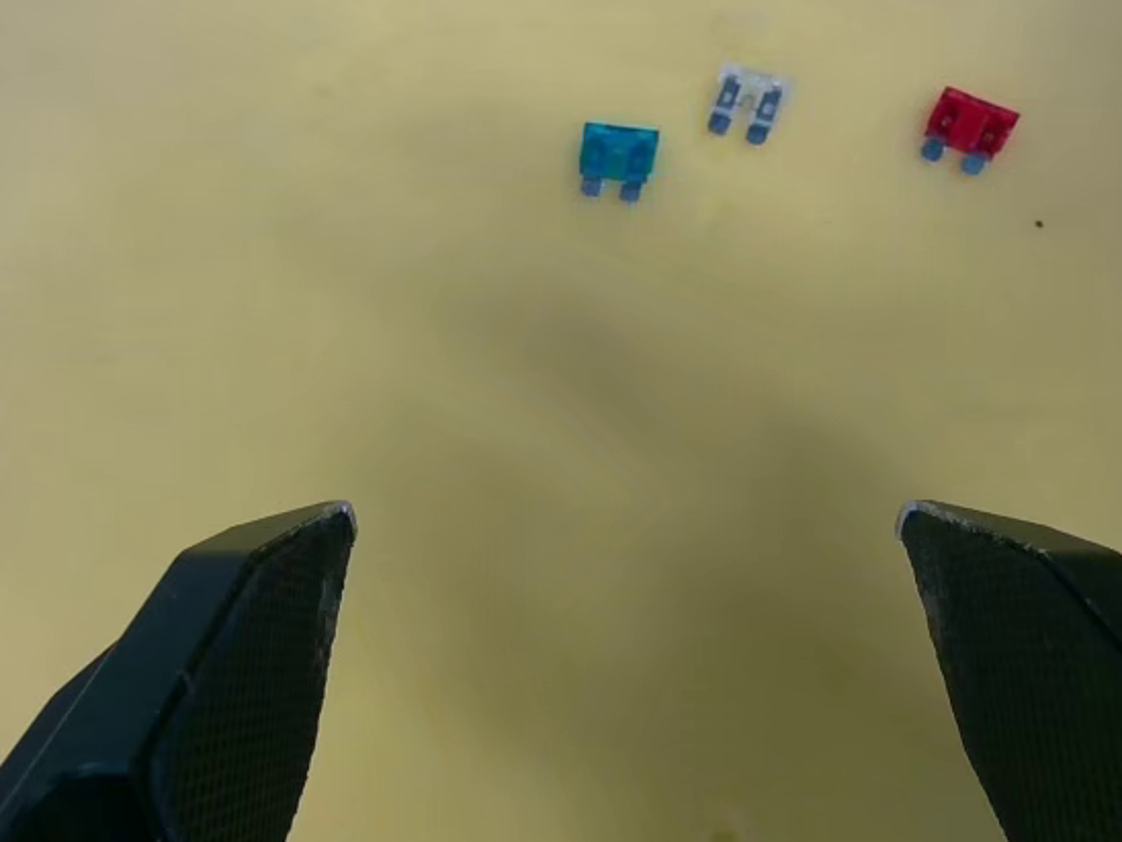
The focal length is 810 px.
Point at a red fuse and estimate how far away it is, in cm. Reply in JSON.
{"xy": [971, 125], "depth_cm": 18.5}
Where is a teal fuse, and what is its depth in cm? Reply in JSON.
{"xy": [617, 156], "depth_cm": 19.3}
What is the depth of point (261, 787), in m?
0.072
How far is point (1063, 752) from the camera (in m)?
0.071
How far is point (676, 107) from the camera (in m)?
0.200
